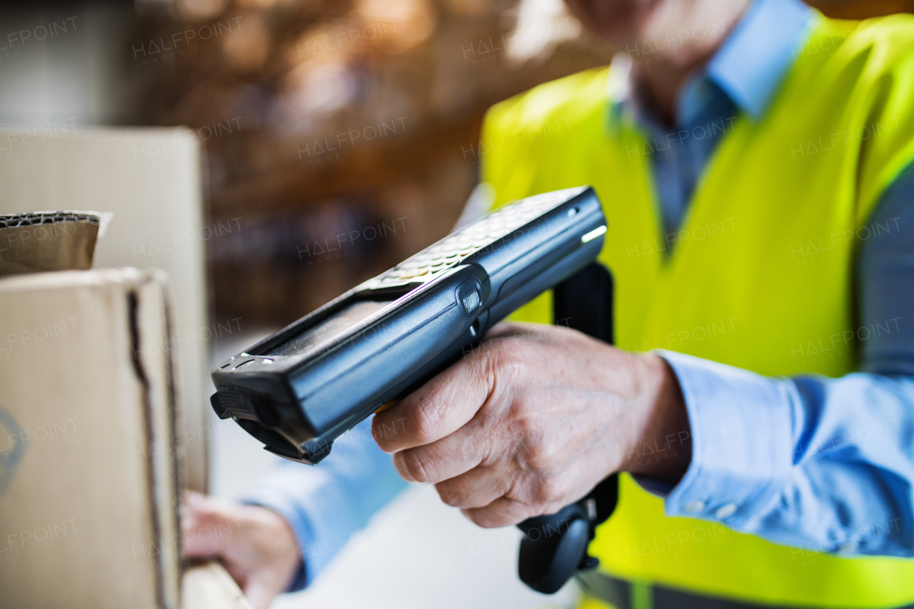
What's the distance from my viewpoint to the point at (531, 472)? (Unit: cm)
32.2 centimeters.
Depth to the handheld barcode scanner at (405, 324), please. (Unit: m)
0.267 meters or so.
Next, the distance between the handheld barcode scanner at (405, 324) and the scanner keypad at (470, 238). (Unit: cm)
About 9.3 centimeters apart.
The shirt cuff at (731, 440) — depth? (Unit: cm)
The shirt cuff at (731, 440) sits about 35.0 centimeters away.
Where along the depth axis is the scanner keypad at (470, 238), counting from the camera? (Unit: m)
Estimated at 0.344 meters.
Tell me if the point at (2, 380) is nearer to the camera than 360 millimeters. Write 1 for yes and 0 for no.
1
